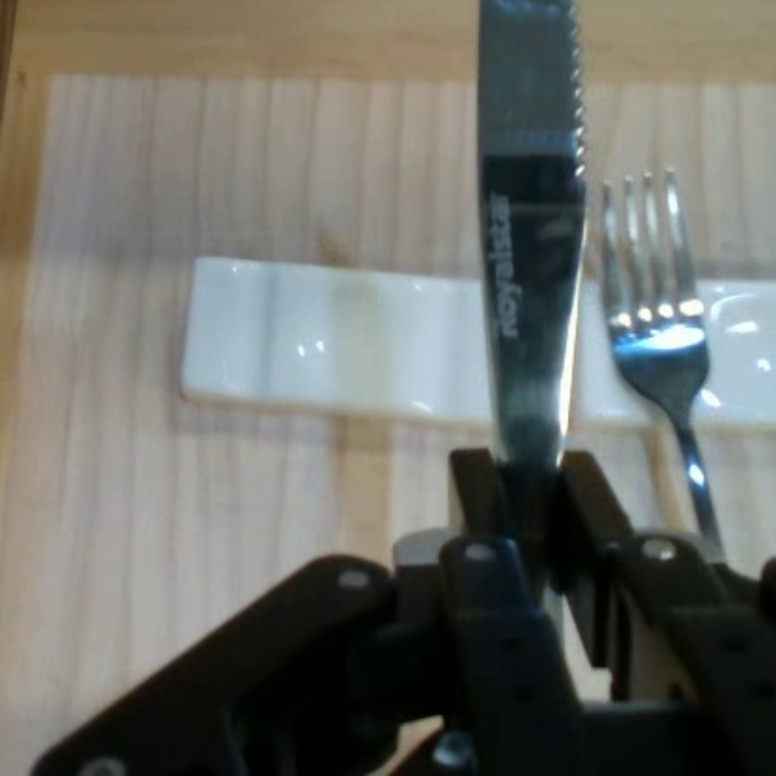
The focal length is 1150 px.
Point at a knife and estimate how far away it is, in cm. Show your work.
Position in the image: (530, 98)
Edge pixels: (481, 209), (584, 207)
Span in pixels = √((584 - 481)² + (209 - 207)²) = 103 px
Physical span ≈ 1.4 cm
Distance = focal length · physical span / span in pixels = 1150 · 1.4 / 103 = 15.6 cm
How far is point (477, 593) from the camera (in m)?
0.127
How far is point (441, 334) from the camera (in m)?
0.351
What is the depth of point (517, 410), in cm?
17.2
